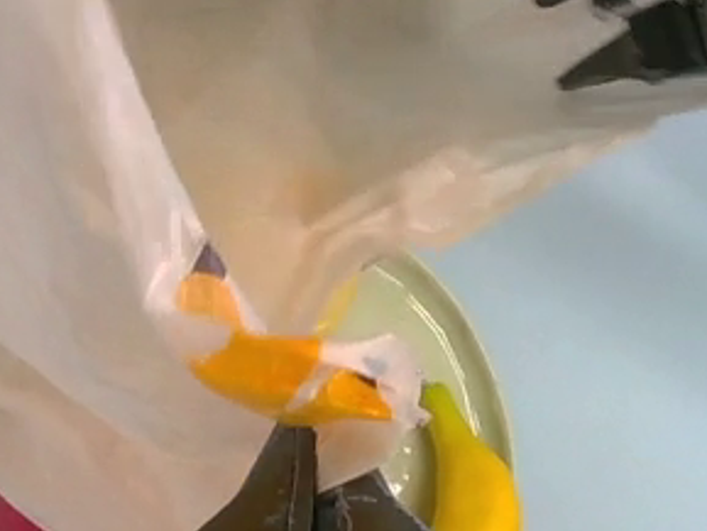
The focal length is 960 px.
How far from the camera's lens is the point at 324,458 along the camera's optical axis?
12.4 cm

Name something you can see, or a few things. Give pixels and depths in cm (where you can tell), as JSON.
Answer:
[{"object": "bag", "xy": [74, 101]}, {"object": "banana", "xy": [478, 497], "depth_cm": 36.1}]

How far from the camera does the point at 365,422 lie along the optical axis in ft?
0.394

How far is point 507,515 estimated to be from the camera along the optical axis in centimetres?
36.0

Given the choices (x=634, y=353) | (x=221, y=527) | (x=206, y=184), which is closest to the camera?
(x=221, y=527)

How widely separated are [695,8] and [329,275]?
169 millimetres

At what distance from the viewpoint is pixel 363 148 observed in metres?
0.380

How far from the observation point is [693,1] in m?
0.263

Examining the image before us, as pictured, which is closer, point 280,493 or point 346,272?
point 280,493

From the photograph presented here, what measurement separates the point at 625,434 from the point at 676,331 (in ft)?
0.196

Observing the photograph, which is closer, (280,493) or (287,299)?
(280,493)

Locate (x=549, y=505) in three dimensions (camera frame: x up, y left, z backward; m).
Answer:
(-0.104, -0.084, -0.408)

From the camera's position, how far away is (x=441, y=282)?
40.2 cm

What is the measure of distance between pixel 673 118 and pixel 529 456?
0.635ft

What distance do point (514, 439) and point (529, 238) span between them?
0.300ft

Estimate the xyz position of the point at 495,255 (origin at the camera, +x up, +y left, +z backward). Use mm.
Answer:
(4, -63, -428)

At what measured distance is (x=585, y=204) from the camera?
1.490ft

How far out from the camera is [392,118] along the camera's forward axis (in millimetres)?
382
